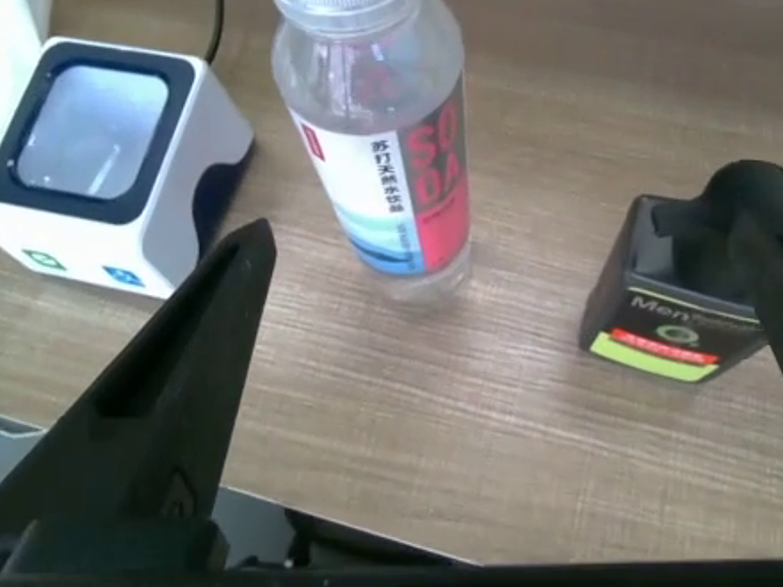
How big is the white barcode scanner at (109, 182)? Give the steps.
Physical size ≈ 13.1 cm
Endpoints: (65, 277), (171, 53)
Apparent size = √((171 − 65)² + (277 − 53)²) = 248 px
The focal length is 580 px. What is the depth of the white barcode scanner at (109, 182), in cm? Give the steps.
Distance from the camera = focal length × physical size ÷ apparent size = 580 × 13.1 ÷ 248 = 30.6 cm
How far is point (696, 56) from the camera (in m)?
0.372
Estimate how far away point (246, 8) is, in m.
0.409
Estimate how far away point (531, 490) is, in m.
0.267
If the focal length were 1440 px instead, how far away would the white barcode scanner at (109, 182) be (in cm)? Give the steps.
Distance from the camera = focal length × physical size ÷ apparent size = 1440 × 13.1 ÷ 248 = 76.1 cm
